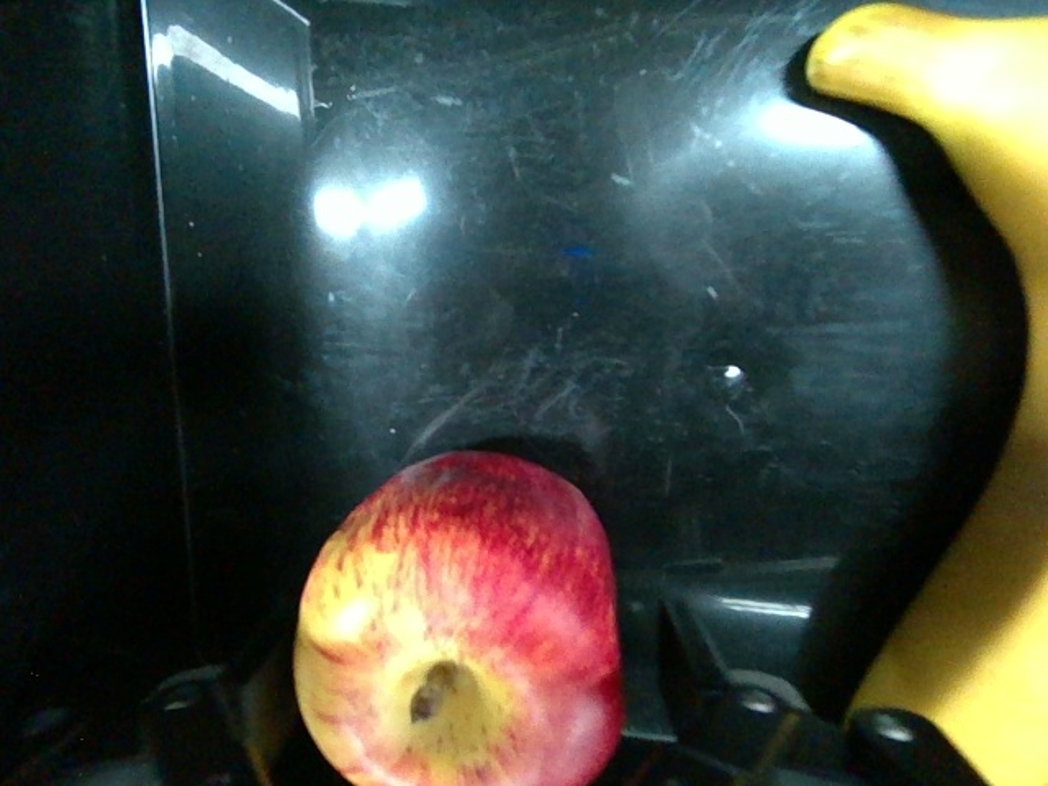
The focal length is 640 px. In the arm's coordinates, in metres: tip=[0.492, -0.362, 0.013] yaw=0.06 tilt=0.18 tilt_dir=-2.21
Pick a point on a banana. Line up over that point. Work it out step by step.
Banana: at (1014, 511)
Spot straight below the gripper: (499, 604)
Gap right in the picture ≈ 0.118 m
Gap up in the picture ≈ 0.041 m
Picture right, in the arm's axes = (cos(yaw), sin(yaw)) = (cos(0.06), sin(0.06)) = (0.998, 0.060)
Picture up, in the arm's axes = (-sin(yaw), cos(yaw)) = (-0.060, 0.998)
Move = gap right × picture right + gap up × picture up = 0.118 × (0.998, 0.060) + 0.041 × (-0.060, 0.998) = (0.115, 0.048) m
Target = tip + move = (0.492, -0.362) + (0.115, 0.048) = (0.607, -0.314) m
Distance to move = √(0.115² + 0.048²) = 0.125 m
Lined up before moving (within 0.02 m)? 0.125 ≥ 0.02, so no
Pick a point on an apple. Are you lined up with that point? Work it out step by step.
Apple: at (460, 632)
Spot straight below the gripper: (499, 604)
Gap right in the picture ≈ 0.005 m (measured in the arm's xy plane; from this camera angle, the point appears left of the landing spot)
Gap up in the picture ≈ 0.034 m (measured in the arm's xy plane; from this camera angle, the point appears below the landing spot)
Picture right, in the arm's axes = (cos(yaw), sin(yaw)) = (cos(0.06), sin(0.06)) = (0.998, 0.060)
Picture up, in the arm's axes = (-sin(yaw), cos(yaw)) = (-0.060, 0.998)
Move = gap right × picture right + gap up × picture up = 0.005 × (0.998, 0.060) + 0.034 × (-0.060, 0.998) = (0.003, 0.034) m
Target = tip + move = (0.492, -0.362) + (0.003, 0.034) = (0.495, -0.328) m
Distance to move = √(0.003² + 0.034²) = 0.034 m
Lined up (within 0.02 m)? 0.034 ≥ 0.02, so no
